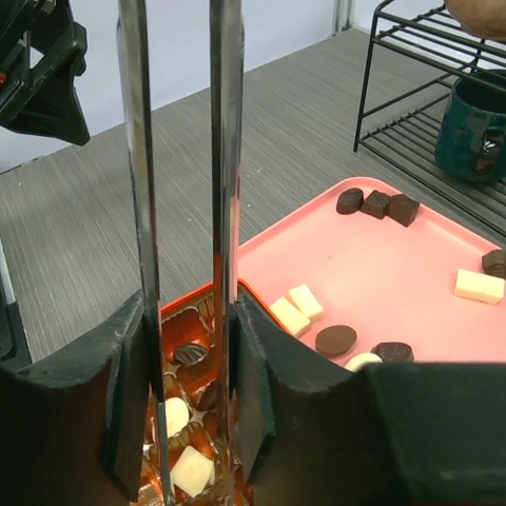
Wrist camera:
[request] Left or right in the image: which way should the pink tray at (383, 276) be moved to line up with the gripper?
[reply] left
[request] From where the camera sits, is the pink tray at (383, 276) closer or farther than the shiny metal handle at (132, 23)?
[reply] farther
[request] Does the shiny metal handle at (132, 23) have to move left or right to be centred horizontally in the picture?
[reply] right
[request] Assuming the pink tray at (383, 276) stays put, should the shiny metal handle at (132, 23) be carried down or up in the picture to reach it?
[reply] down
